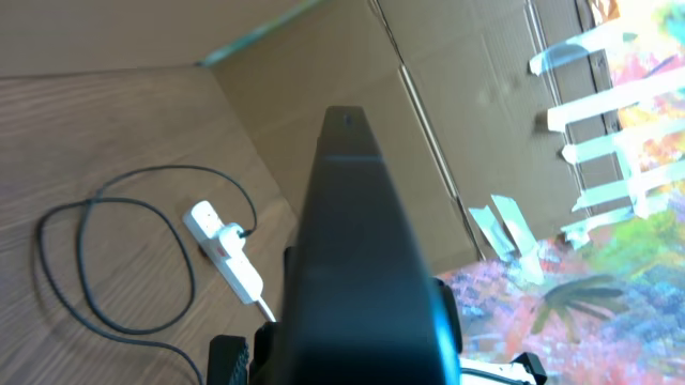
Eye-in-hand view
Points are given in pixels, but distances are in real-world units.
<question>Can you estimate how far pixel column 530, row 267 is from pixel column 481, row 25?</question>
<answer>Around 0.691 m</answer>
<question>When you look at this picture and think about how far things are from the camera, which would you say is nearer, pixel column 93, row 162 or pixel column 648, row 17?</question>
<answer>Pixel column 93, row 162</answer>
<question>How much more remote from the camera is pixel column 530, row 267 than pixel column 481, row 25?</question>
<answer>Around 0.217 m</answer>
<question>Is pixel column 598, row 205 set back farther from the camera than pixel column 627, row 47? (Y/N)</question>
<answer>Y</answer>
